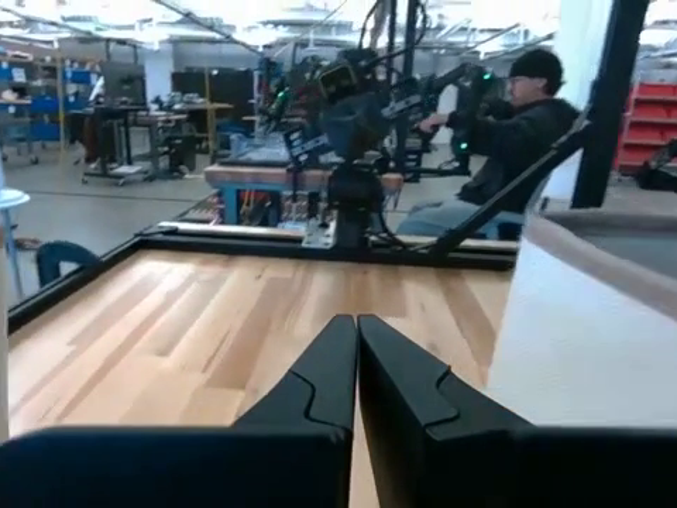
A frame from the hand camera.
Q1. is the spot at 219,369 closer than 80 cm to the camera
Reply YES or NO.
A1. YES.

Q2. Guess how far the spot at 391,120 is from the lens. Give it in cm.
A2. Maybe 58.8 cm.

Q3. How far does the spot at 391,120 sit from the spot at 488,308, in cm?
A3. Around 28.0 cm.

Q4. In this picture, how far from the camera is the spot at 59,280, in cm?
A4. Close to 60.5 cm.

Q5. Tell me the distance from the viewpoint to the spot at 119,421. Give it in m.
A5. 0.372 m or so.

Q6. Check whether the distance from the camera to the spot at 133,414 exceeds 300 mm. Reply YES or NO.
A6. YES.

